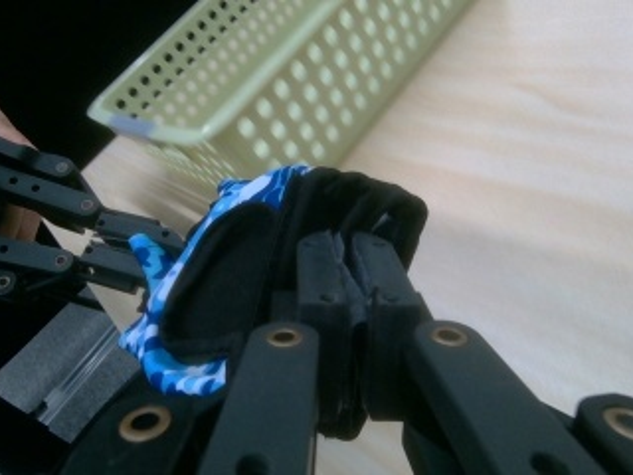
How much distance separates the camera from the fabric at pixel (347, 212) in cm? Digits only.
11.0
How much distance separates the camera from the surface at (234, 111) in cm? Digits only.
21.4
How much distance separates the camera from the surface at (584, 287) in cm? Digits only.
17.2
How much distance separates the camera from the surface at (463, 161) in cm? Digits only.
23.9
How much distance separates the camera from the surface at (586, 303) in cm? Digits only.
16.8
